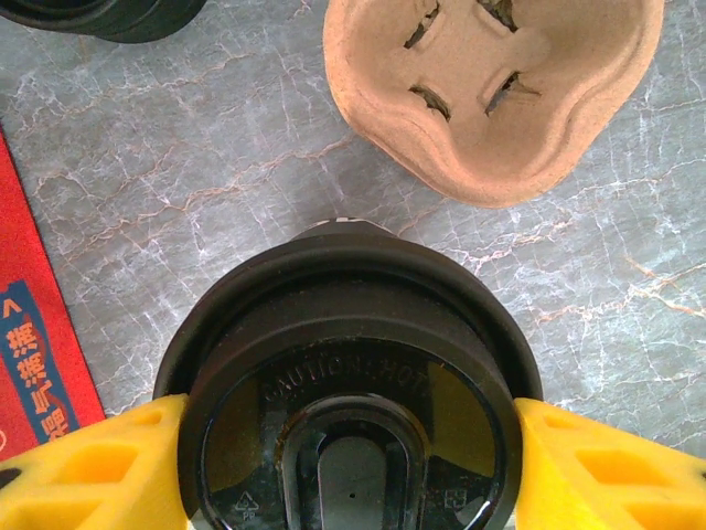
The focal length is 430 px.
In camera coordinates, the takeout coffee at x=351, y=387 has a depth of 7.9 centimeters.
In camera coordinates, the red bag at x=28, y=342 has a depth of 20.9 centimeters.
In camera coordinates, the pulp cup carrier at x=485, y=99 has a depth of 18.8 centimeters.
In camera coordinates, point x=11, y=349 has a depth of 20.1 centimeters.
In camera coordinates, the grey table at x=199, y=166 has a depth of 21.7 centimeters.
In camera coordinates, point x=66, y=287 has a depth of 23.0 centimeters.
